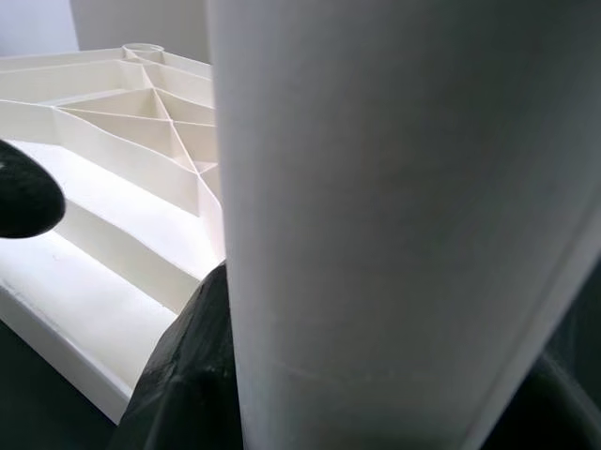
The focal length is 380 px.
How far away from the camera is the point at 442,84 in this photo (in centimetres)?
4.2

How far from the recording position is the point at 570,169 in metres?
0.046

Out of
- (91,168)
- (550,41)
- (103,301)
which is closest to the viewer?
(550,41)

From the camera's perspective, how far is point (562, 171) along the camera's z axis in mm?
46

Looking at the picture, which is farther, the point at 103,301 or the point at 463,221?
the point at 103,301

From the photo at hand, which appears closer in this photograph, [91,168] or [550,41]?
[550,41]

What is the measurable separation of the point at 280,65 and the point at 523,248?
0.040 m

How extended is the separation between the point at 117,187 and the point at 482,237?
0.825 feet

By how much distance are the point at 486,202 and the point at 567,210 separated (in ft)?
0.039

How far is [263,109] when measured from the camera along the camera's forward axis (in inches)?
1.93

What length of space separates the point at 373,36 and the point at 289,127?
0.047 ft

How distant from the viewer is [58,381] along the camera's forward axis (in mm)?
139

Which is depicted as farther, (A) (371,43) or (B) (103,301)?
(B) (103,301)

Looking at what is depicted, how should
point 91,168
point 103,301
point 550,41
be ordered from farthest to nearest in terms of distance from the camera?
1. point 91,168
2. point 103,301
3. point 550,41

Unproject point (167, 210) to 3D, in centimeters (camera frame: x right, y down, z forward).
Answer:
(-8.2, -0.6, 23.6)

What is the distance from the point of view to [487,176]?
0.150ft

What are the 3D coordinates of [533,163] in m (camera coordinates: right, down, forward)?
(0.028, -0.007, 0.045)

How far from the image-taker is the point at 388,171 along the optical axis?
46mm

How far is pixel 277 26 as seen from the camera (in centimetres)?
4.4

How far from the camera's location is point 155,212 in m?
0.230

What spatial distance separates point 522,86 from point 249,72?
3.2 cm

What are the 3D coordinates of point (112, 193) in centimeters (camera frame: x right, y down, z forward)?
(-12.0, -1.7, 24.2)

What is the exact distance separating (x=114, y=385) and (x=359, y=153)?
0.117 meters
